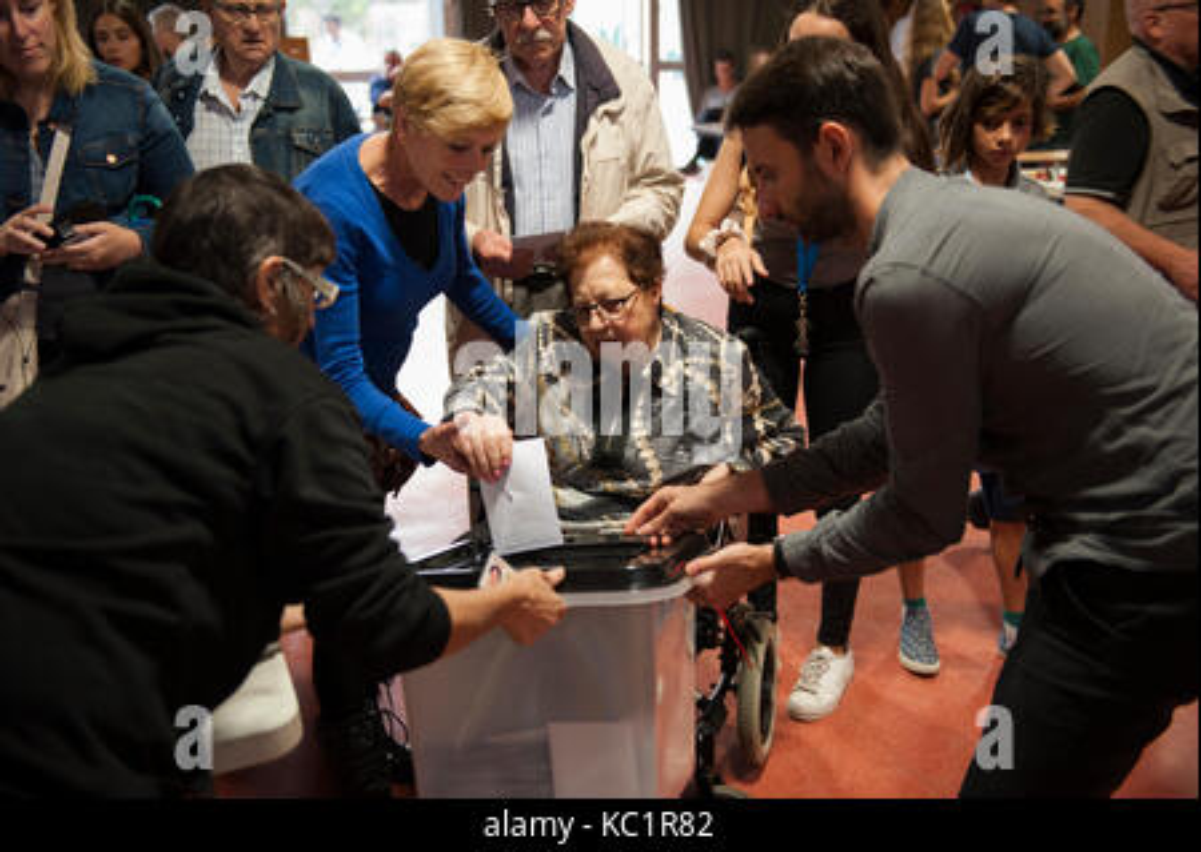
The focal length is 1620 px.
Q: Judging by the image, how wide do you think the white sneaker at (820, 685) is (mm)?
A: 112 mm
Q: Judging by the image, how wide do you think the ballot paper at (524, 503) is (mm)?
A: 122 mm
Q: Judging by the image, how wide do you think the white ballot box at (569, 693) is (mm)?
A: 485 mm
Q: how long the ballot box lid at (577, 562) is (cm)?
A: 48.0 cm
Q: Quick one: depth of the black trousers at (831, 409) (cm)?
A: 362.6 cm
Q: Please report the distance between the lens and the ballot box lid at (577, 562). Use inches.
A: 106.4 in
